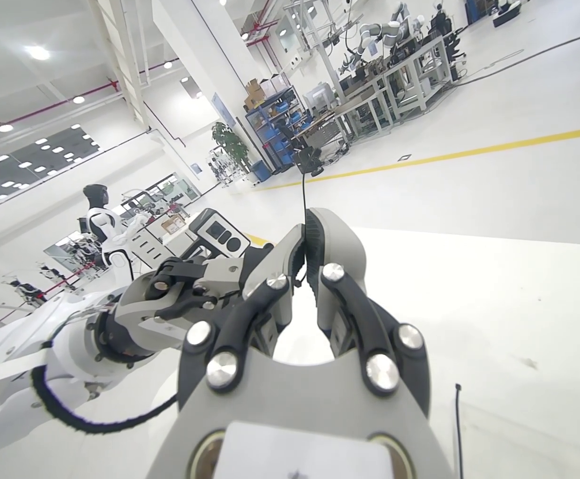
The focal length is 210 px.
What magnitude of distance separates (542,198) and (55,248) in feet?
23.64

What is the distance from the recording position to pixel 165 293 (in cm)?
16.5

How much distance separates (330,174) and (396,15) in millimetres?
2661

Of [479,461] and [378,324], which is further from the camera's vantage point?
[479,461]

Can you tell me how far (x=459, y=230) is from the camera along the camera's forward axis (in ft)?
3.86

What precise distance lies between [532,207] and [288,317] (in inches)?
63.03

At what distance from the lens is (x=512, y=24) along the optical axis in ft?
10.75

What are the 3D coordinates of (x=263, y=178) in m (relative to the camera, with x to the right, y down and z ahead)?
(-0.644, -1.564, 5.249)

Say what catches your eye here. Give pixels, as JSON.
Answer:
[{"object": "thin black plastic zip tie", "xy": [304, 196]}]

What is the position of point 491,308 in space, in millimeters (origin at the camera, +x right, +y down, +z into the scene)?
(258, 86, 259)

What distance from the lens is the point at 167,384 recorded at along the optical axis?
502 millimetres

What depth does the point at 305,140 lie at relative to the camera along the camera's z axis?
3.79 m

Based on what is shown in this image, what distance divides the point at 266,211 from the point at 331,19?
3.49m

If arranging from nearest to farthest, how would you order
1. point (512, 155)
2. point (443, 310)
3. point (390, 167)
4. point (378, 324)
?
point (378, 324) < point (443, 310) < point (512, 155) < point (390, 167)

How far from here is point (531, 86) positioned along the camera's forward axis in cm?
181.7

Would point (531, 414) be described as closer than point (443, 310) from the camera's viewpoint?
Yes

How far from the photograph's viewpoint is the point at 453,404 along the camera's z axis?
22.2 centimetres

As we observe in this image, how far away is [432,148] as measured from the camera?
204.5 cm
